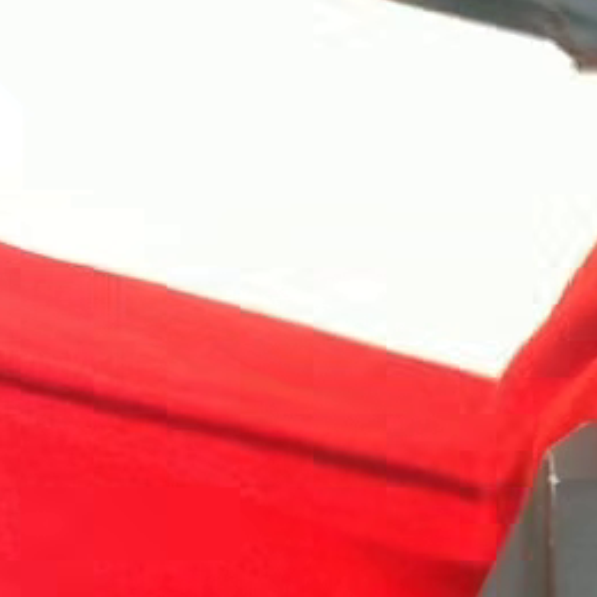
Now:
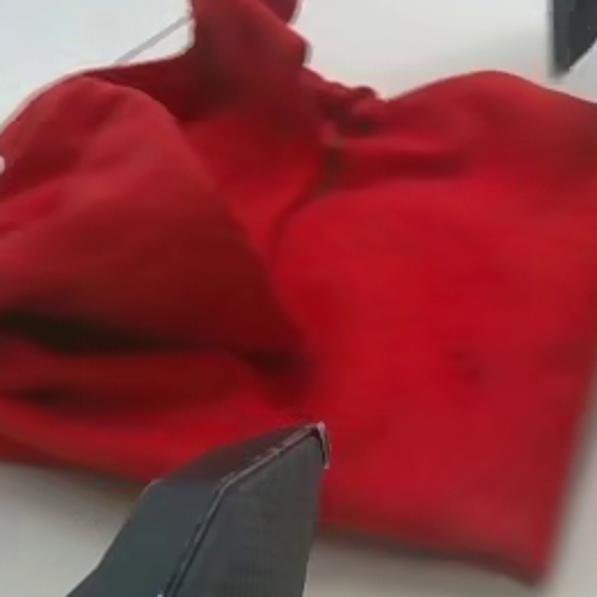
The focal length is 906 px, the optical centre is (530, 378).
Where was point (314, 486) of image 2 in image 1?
on the gripper
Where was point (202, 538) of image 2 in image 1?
on the gripper
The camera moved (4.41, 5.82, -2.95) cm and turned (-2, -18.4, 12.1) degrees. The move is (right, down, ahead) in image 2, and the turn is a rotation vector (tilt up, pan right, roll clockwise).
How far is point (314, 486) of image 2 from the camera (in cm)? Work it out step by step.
In image 1: it moves with the camera, so can't triangulate
Estimated depth ≈ 9.6 cm
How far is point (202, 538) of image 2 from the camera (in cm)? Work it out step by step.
In image 1: it moves with the camera, so can't triangulate
Estimated depth ≈ 6.7 cm
